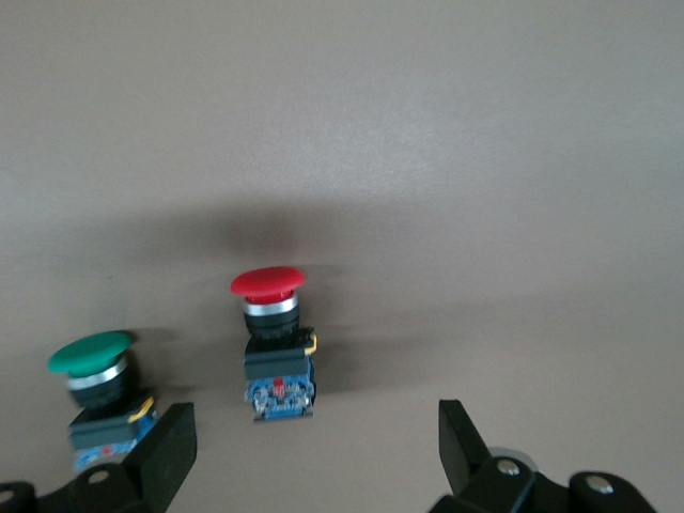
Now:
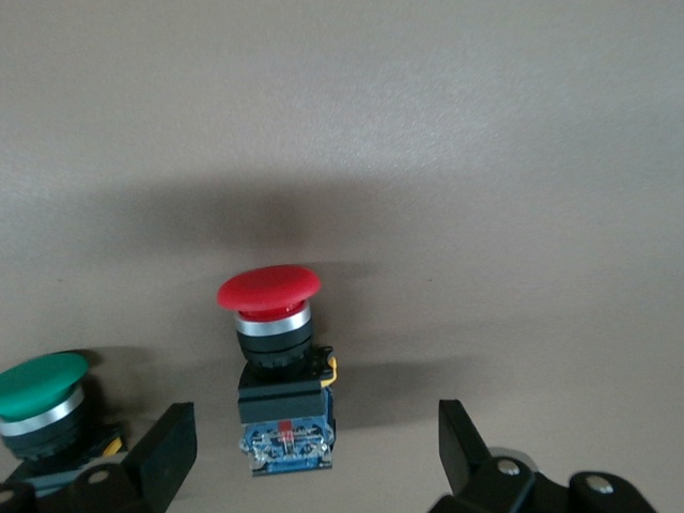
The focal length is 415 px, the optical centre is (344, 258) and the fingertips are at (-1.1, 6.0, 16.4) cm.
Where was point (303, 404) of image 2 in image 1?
[292, 366]
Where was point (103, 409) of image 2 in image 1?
[138, 376]
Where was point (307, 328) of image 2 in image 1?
[295, 311]
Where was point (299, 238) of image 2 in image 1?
[290, 247]
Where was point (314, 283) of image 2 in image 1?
[301, 279]
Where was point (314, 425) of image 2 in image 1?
[300, 382]
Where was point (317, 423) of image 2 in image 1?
[302, 380]
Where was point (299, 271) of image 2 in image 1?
[290, 271]
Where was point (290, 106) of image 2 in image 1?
[283, 150]
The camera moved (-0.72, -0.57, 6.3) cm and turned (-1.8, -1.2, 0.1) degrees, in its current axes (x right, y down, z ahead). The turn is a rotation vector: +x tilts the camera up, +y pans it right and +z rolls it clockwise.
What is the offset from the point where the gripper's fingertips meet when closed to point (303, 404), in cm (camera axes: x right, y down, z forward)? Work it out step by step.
Same point in image 1: (292, 366)
Lens distortion: small
Without the rotation = (292, 366) rotated by (1.8, 1.2, -0.1) degrees = (301, 352)
Parallax in y = 352 - 404 = -52 px
Pixels from centre = 352 - 258 = 94 px
Depth = (focal length * move down - pixels from centre * move ahead) / parallax = (415 * (-0.57) - 94 * 6.3) / (-52) = (-236.55 - 592.2) / (-52) = -828.75 / (-52) = 15.9 cm
Right of the camera = (x - centre x) * depth / focal length = (303 - 344) * 15.9 / 415 = -1.6 cm
Down from the camera = (y - centre y) * depth / focal length = (404 - 258) * 15.9 / 415 = 5.6 cm
From the fingertips = (right, down, depth) - fingertips = (-1.6, 5.6, 15.9) - (-1.1, 6.0, 16.4) = (-0.5, -0.4, -0.5) cm
Between the fingers? yes
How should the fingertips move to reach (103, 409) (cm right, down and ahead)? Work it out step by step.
Same point in image 1: (138, 376)
Lens distortion: small
Without the rotation = (138, 376) rotated by (1.8, 1.2, -0.1) degrees = (151, 361)
Parallax in x = 151 - 103 = 48 px
Pixels from centre = 151 - 344 = -193 px
Depth = (focal length * move right - pixels from centre * move ahead) / parallax = (415 * (-0.72) - (-193) * 6.3) / 48 = (-298.8 - (-1215.9)) / 48 = 917.1 / 48 = 19.1 cm
Right of the camera ~ -11.2 cm
Down from the camera ~ 7.1 cm
From the fingertips = (right, down, depth) - fingertips = (-11.2, 7.1, 19.1) - (-1.1, 6.0, 16.4) = (-10.1, 1.1, 2.7) cm
Between the fingers? no
